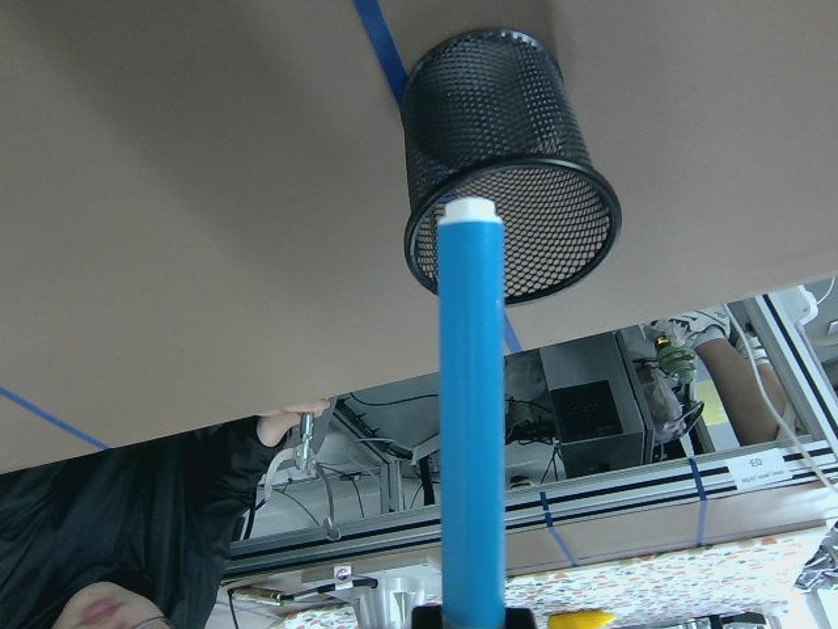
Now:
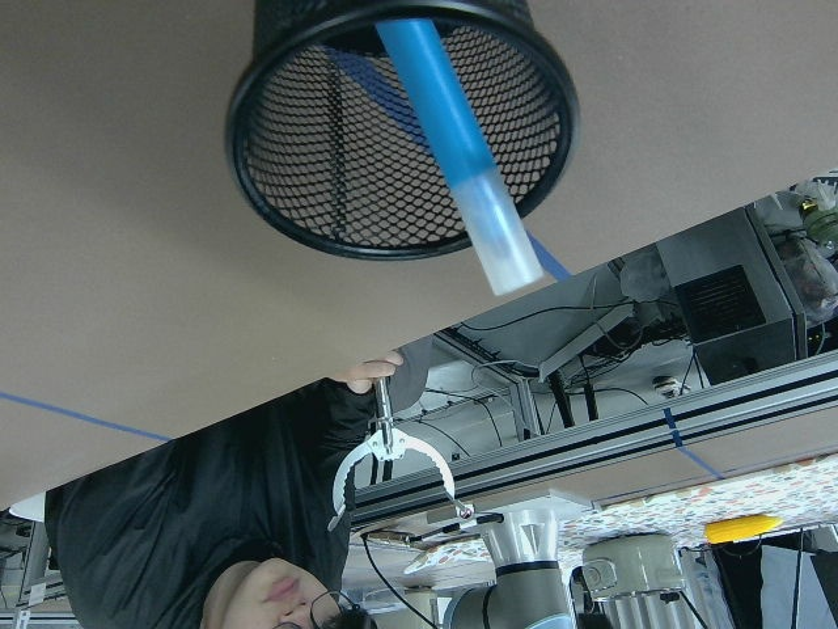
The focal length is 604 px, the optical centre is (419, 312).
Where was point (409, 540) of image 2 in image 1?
[280, 598]
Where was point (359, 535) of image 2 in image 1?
[227, 590]
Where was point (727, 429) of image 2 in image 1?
[591, 515]
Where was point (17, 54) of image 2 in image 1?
[198, 95]
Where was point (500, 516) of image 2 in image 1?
[375, 582]
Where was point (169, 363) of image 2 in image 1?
[155, 368]
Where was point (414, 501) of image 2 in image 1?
[291, 558]
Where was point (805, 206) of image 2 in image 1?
[660, 341]
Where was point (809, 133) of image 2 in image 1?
[706, 275]
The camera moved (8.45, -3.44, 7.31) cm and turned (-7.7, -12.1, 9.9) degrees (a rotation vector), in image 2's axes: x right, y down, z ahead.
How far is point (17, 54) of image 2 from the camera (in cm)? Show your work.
Same point in image 1: (198, 95)
Lens distortion: small
Corrected for the turn = (198, 95) rotated by (7.7, 12.1, -9.9) degrees = (286, 46)
Shift in x = 286 - 17 = 269 px
Pixels from centre = 286 - 419 = -133 px
Depth = (focal length * move right - pixels from centre * move ahead) / shift = (604 * 8.45 - (-133) * 7.31) / 269 = (5103.8 - (-972.23)) / 269 = 6076.03 / 269 = 22.6 cm
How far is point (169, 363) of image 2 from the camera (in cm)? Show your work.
Same point in image 1: (155, 368)
Lens distortion: small
Corrected for the turn = (155, 368) rotated by (7.7, 12.1, -9.9) degrees = (302, 317)
Shift in x = 302 - 169 = 133 px
Pixels from centre = 302 - 419 = -117 px
Depth = (focal length * move right - pixels from centre * move ahead) / shift = (604 * 8.45 - (-117) * 7.31) / 133 = (5103.8 - (-855.27)) / 133 = 5959.07 / 133 = 44.8 cm
